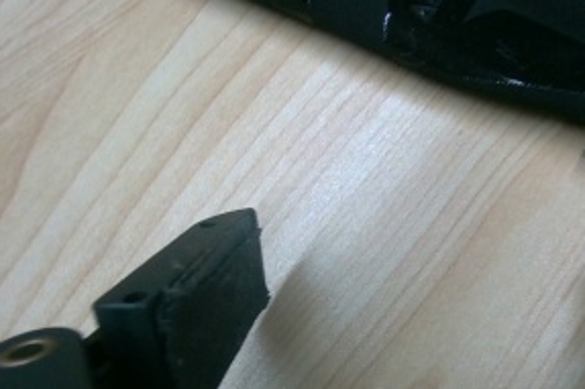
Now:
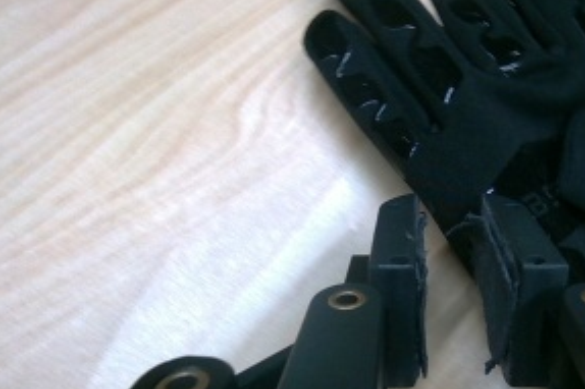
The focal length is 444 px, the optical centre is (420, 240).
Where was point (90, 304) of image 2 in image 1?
[19, 110]
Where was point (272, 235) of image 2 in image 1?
[170, 32]
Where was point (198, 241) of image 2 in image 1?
[107, 49]
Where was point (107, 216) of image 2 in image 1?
[24, 44]
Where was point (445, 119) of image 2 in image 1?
out of view
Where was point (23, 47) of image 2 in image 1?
out of view
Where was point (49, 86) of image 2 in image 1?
out of view
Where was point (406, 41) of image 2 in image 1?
out of view
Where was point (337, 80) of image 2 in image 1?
out of view
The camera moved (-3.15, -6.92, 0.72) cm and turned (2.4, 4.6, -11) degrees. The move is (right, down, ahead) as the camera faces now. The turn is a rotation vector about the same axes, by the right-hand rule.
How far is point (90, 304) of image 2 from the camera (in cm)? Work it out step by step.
Same point in image 1: (19, 110)
Lens distortion: small
Corrected for the turn = (19, 110) rotated by (-2.4, -4.6, 11) degrees = (-10, 39)
Disparity in y = 39 - 304 = -265 px
Pixels from centre = 39 - 240 = -201 px
Depth = (focal length * move down - pixels from centre * move ahead) / disparity = (444 * (-6.92) - (-201) * 0.72) / (-265) = (-3072.48 - (-144.72)) / (-265) = -2927.76 / (-265) = 11.0 cm
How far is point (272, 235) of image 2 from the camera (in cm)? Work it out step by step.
Same point in image 1: (170, 32)
Lens distortion: small
Corrected for the turn = (170, 32) rotated by (-2.4, -4.6, 11) degrees = (172, -3)
Disparity in y = -3 - 235 = -238 px
Pixels from centre = -3 - 240 = -243 px
Depth = (focal length * move down - pixels from centre * move ahead) / disparity = (444 * (-6.92) - (-243) * 0.72) / (-238) = (-3072.48 - (-174.96)) / (-238) = -2897.52 / (-238) = 12.2 cm
